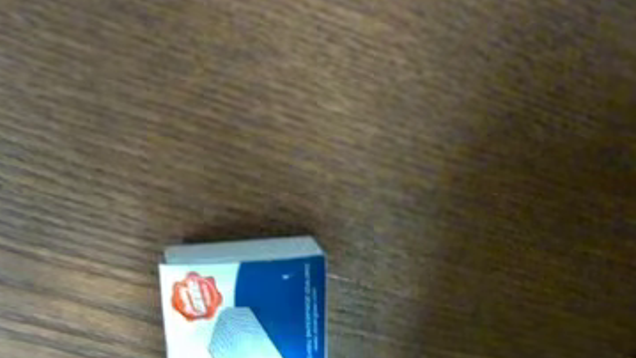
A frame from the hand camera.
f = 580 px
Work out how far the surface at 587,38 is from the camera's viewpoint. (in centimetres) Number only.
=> 13.3
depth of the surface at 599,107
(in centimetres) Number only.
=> 13.4
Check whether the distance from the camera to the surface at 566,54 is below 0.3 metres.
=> yes
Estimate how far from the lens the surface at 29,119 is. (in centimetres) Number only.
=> 10.9
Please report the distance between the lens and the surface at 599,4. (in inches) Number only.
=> 5.2
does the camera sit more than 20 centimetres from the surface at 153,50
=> no
